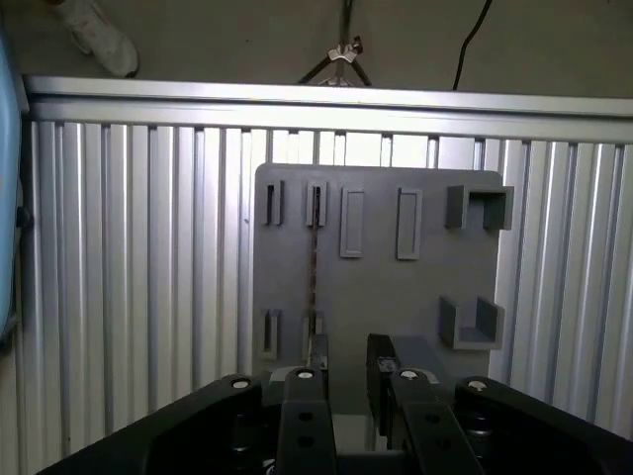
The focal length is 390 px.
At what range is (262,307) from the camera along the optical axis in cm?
33.3

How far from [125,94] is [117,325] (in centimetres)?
19.8

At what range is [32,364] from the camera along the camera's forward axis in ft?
1.14

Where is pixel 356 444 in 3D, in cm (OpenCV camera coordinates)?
(3.6, 18.4, 35.3)

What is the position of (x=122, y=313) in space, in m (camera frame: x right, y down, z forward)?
(-0.172, 0.063, 0.342)

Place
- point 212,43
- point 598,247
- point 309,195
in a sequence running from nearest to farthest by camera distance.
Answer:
point 309,195, point 598,247, point 212,43

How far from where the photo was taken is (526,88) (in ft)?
3.55

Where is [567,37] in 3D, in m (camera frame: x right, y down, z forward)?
(0.694, -0.568, 1.073)

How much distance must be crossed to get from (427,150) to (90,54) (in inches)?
43.97

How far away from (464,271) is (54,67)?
1234mm

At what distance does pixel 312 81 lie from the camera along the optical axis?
2.873 ft

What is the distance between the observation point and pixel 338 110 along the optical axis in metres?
0.33

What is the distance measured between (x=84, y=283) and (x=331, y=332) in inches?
8.76

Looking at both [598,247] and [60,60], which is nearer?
[598,247]

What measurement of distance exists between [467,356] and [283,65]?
0.95 meters

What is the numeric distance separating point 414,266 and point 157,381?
0.816ft

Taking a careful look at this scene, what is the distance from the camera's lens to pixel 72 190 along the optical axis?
0.33m

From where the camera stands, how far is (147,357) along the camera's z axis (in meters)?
0.34

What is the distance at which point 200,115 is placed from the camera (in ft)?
1.07

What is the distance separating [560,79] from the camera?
108.1cm

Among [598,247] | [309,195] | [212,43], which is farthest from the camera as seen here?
[212,43]

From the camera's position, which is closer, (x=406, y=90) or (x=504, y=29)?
(x=406, y=90)

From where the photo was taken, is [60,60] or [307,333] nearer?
[307,333]
